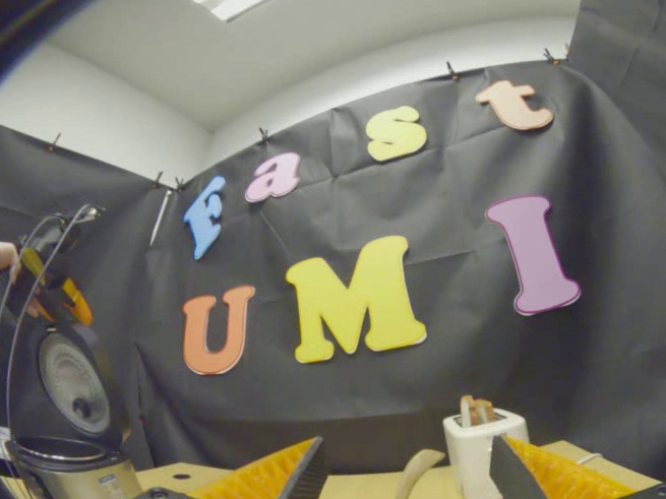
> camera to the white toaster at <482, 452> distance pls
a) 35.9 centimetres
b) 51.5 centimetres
a
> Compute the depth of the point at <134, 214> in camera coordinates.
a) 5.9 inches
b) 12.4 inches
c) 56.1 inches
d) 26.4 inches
c
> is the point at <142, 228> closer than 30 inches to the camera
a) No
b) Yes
a
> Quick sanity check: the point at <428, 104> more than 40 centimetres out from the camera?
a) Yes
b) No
a
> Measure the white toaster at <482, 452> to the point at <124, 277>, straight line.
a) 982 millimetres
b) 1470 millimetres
b
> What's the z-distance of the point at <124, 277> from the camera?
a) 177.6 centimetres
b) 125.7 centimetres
b
